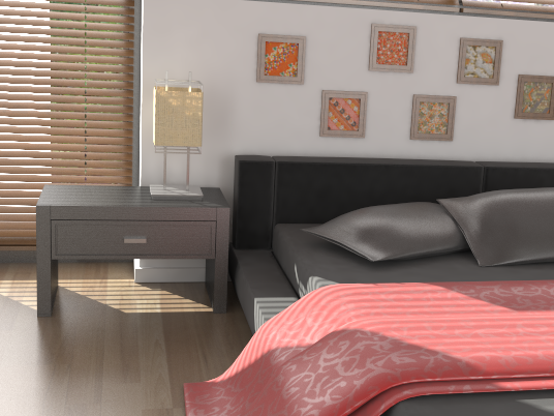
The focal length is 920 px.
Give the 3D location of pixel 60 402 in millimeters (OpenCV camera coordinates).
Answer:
(-635, 573, 2777)

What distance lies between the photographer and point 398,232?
3.31 m

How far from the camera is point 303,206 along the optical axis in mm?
3846

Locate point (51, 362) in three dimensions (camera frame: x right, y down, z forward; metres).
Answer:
(-0.73, 0.50, 3.07)

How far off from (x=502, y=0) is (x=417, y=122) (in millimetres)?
779

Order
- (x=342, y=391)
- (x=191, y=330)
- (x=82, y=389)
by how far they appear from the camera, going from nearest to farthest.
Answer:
(x=342, y=391), (x=82, y=389), (x=191, y=330)

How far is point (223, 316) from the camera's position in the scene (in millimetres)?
3591

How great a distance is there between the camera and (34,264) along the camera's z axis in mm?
4191

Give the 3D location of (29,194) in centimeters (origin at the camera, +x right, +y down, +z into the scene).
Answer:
(-107, -6, 413)

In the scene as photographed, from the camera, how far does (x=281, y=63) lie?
389 cm

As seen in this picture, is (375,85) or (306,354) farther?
(375,85)

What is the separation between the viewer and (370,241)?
3.27 meters

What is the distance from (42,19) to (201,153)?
1.01 m

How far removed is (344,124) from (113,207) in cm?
110

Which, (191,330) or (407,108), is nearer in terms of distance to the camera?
(191,330)

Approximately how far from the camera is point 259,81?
3.89 meters

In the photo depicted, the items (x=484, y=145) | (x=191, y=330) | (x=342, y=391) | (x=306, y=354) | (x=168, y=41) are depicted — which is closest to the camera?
(x=342, y=391)

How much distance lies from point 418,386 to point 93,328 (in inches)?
63.6

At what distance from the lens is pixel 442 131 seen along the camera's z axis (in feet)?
13.3

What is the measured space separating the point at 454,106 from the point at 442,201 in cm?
65

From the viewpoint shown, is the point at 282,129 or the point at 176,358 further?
the point at 282,129

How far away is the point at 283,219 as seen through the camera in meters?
3.85

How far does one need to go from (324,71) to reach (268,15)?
0.33 meters
